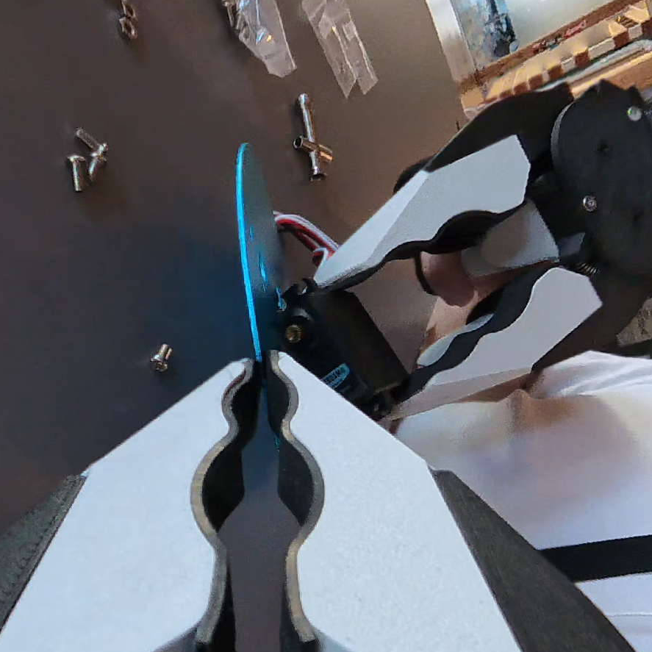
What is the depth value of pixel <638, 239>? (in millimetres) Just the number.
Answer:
253
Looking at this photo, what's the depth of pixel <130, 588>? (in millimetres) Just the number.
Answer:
70
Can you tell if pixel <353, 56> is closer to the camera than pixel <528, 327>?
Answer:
No.
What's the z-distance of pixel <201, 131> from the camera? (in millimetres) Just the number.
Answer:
250
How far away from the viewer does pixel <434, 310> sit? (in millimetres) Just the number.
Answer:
461
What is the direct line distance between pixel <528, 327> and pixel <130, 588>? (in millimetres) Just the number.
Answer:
194
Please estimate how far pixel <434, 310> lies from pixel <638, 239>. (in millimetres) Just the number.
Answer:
213
